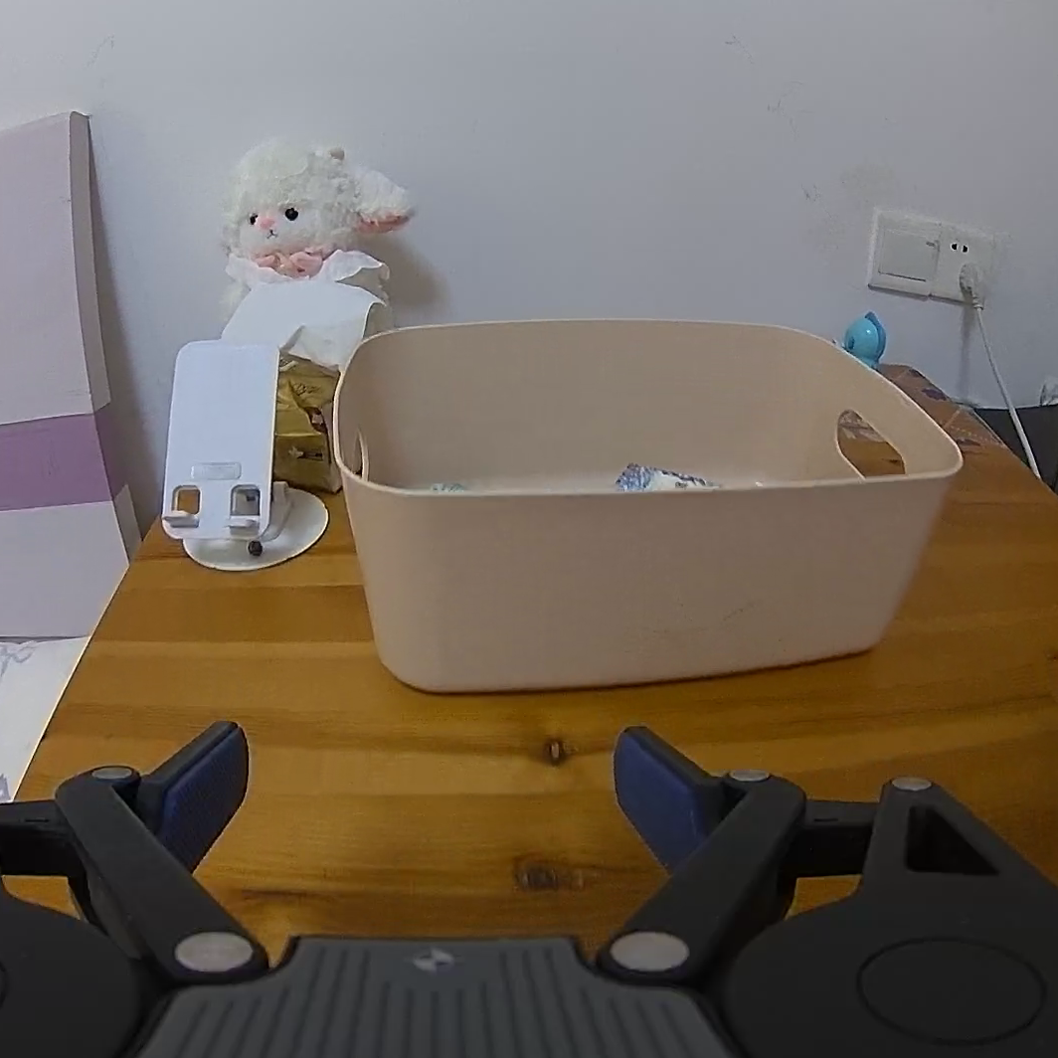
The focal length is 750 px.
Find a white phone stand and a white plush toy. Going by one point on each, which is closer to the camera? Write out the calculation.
White phone stand: pixel (225, 508), depth: about 40.2 cm
White plush toy: pixel (302, 208), depth: about 53.2 cm
Comparison: 40.2 < 53.2
Closer: white phone stand
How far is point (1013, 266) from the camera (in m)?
0.615
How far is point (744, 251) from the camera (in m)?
0.640
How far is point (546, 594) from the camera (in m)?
0.288
